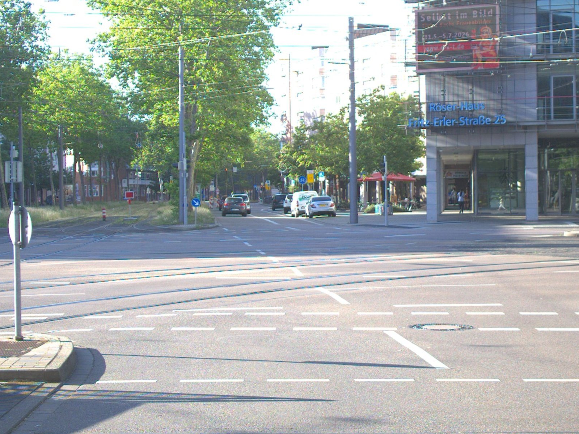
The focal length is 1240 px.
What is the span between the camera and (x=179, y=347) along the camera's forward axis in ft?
41.7

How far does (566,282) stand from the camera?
2103cm

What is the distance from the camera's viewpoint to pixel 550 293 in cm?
1893

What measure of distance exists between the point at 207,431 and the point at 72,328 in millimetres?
6812

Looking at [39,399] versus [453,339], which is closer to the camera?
[39,399]

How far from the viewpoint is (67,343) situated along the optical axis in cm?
1207

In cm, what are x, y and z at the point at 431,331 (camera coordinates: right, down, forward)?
(163, 130, 1426)

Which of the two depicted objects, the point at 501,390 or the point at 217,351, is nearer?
the point at 501,390

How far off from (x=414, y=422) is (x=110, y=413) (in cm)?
216

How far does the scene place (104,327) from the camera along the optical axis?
48.3ft

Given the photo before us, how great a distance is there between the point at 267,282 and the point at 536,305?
627cm

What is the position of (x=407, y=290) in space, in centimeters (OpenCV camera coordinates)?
(186, 116, 1953)

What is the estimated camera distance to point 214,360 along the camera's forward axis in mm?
11652

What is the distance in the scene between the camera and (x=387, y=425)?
834 centimetres

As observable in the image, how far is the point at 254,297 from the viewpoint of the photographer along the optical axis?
1912 cm

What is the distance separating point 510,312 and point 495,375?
225 inches

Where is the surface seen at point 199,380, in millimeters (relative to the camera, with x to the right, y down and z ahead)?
(-752, 1364, 10422)

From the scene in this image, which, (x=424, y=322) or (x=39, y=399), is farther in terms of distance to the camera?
(x=424, y=322)

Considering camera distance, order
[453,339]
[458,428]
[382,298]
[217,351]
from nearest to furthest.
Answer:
[458,428], [217,351], [453,339], [382,298]

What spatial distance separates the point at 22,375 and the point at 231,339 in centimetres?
364

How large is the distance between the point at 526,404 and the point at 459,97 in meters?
56.0

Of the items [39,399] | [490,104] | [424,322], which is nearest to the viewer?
[39,399]

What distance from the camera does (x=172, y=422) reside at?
27.6 feet
